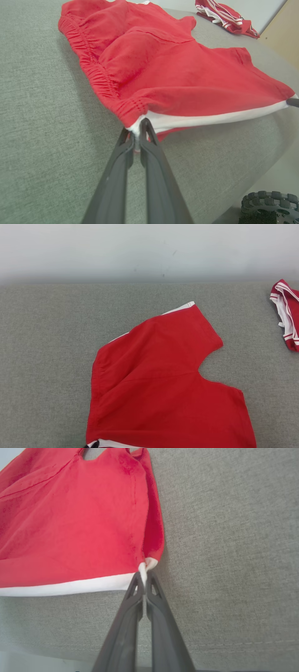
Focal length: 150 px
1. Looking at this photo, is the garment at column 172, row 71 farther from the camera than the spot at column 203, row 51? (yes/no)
No.
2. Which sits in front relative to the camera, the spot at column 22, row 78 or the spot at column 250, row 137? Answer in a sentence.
It looks like the spot at column 22, row 78 is nearer.
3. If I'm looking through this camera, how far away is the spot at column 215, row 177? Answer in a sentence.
It's roughly 16.5 centimetres from the lens.
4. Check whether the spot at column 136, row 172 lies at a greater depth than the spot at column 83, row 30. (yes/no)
No.
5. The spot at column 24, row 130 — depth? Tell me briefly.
Maybe 11.5 centimetres.
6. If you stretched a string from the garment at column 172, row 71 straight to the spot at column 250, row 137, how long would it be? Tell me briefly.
About 14.5 centimetres.
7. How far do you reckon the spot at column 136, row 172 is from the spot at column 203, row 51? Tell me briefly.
~26.5 centimetres
